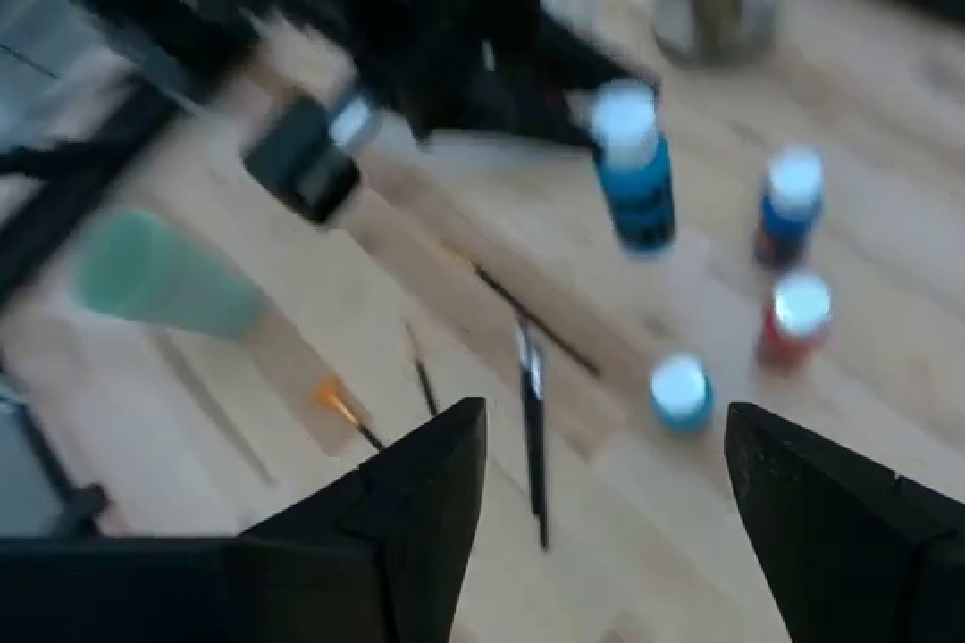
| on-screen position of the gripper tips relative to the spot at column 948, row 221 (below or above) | below |
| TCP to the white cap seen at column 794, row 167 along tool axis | 8.8 inches |
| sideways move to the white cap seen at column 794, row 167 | right 4.6 inches |
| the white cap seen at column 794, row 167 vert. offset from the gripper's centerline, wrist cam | up 1.0 inches |
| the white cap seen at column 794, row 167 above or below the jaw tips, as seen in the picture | above |
